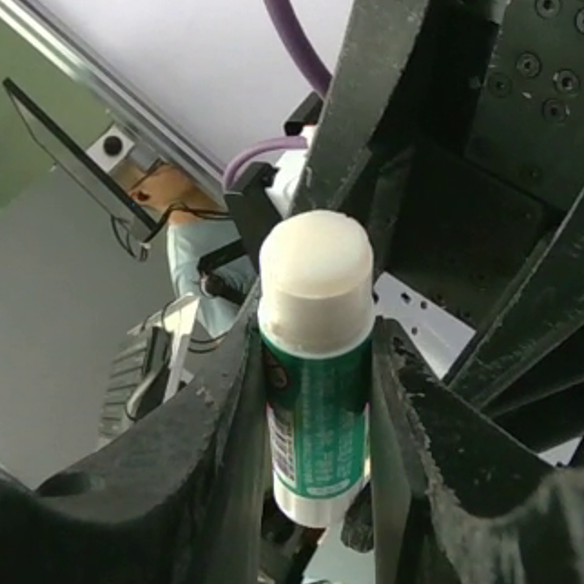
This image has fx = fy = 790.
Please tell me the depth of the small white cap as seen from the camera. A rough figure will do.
Approx. 12cm
